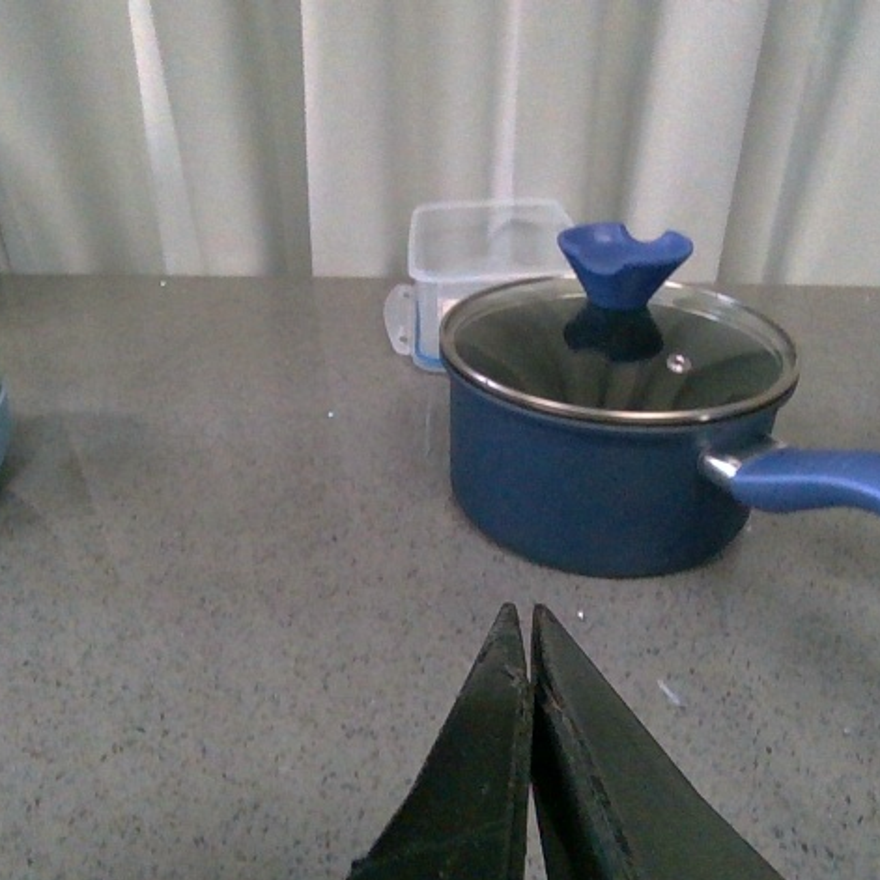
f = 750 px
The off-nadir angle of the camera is 60°.
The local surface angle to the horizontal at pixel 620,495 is 86°.
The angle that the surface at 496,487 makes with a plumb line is 2°.
